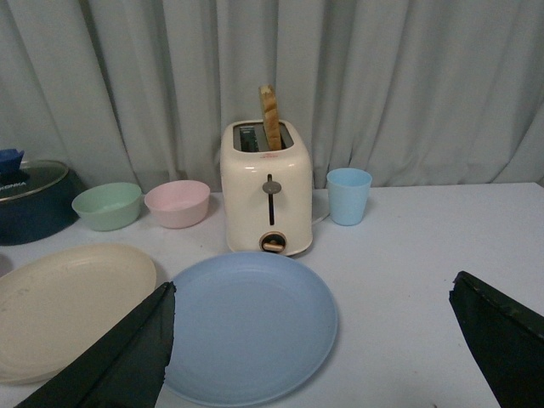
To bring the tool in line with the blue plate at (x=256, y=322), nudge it left.
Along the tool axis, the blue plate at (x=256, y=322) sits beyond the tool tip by 8.3 inches.
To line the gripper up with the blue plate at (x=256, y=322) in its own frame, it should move 1.1 inches to the left and 10.1 inches down.
